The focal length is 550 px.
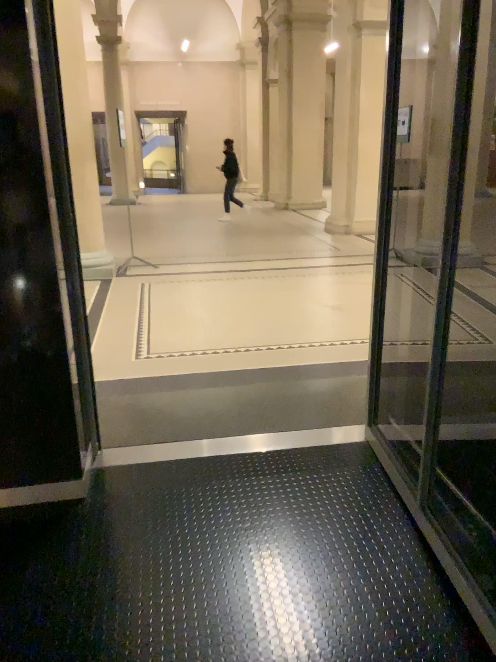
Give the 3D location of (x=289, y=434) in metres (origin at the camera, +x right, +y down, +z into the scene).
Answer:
(0.22, 0.56, 2.80)

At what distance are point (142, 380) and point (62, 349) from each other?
4.71 feet

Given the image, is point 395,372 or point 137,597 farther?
point 395,372

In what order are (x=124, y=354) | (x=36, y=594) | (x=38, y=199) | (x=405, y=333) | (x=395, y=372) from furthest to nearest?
(x=405, y=333), (x=124, y=354), (x=395, y=372), (x=38, y=199), (x=36, y=594)

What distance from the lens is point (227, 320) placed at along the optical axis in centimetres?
459

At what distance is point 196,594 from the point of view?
6.04ft

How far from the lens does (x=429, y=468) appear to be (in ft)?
7.21

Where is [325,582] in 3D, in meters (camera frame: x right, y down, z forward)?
(0.27, 0.88, 1.89)

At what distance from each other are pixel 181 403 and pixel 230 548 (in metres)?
1.24

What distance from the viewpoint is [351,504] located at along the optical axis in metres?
2.26

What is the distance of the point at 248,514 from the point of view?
2207mm

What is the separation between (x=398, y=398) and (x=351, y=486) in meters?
0.82

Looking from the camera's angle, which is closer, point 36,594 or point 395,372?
point 36,594

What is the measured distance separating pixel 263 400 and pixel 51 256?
1.58m

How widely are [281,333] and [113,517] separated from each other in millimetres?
2342

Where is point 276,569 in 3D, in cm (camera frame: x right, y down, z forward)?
(10, 86, 194)

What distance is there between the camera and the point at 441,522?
2037 mm

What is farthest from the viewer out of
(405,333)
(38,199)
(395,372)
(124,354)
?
(405,333)

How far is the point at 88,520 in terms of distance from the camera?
219cm

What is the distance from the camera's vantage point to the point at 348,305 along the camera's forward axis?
4.92 meters

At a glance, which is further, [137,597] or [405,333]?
[405,333]

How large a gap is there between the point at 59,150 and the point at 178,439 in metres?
1.45

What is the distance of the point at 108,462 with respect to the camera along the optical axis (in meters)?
2.55
